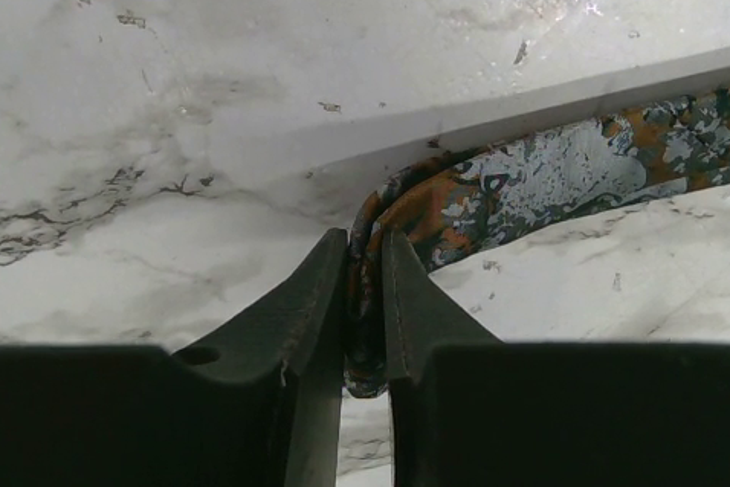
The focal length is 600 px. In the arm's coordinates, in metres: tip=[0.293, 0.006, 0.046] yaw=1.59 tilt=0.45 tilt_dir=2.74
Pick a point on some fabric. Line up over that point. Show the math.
Fabric: at (461, 205)
Going straight down, the gripper lands at: (365, 236)
Gap right in the picture ~ 0.027 m
Gap up in the picture ~ 0.003 m
Picture right, in the arm's axes = (cos(yaw), sin(yaw)) = (cos(1.59), sin(1.59)) = (-0.019, 1.000)
Picture up, in the arm's axes = (-sin(yaw), cos(yaw)) = (-1.000, -0.019)
Move = gap right * picture right + gap up * picture up = 0.027 * (-0.019, 1.000) + 0.003 * (-1.000, -0.019) = (-0.004, 0.027) m
New position = tip + move = (0.293, 0.006) + (-0.004, 0.027) = (0.289, 0.033) m
Distance to move = sqrt((-0.004)**2 + 0.027**2) = 0.027 m
Lined up before moving (within 0.02 m)? 0.027 >= 0.02, so no
